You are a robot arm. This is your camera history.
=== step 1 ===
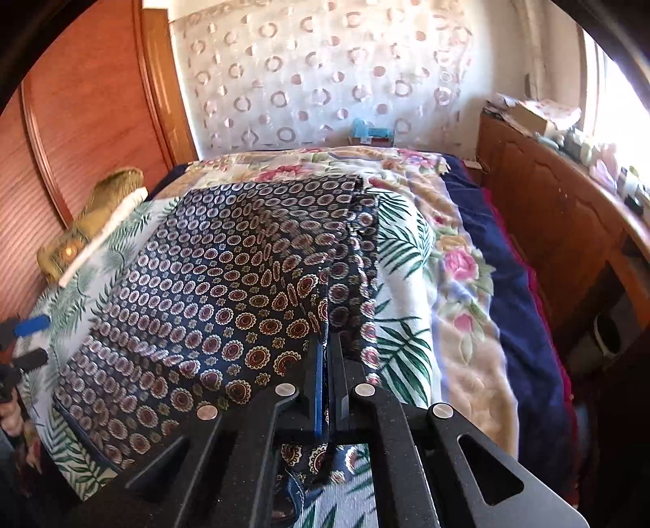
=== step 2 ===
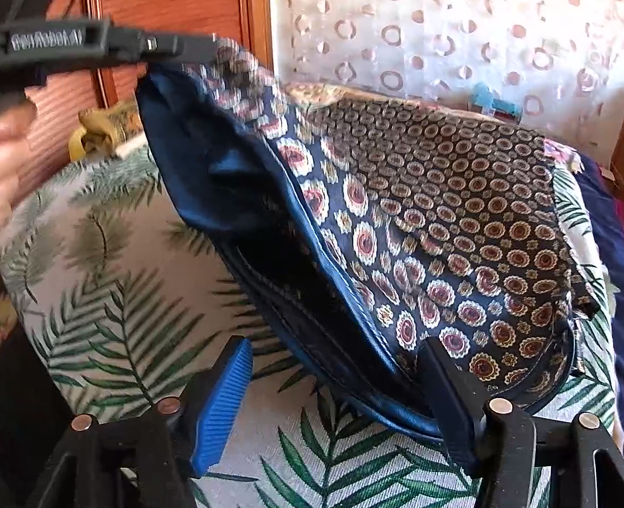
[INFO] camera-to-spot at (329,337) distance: 119 mm
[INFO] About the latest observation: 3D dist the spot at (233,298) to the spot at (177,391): 63 mm
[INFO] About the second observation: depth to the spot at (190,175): 140 mm
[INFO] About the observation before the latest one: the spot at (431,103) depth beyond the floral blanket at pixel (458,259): 798 mm
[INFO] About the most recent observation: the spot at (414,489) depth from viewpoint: 95 mm
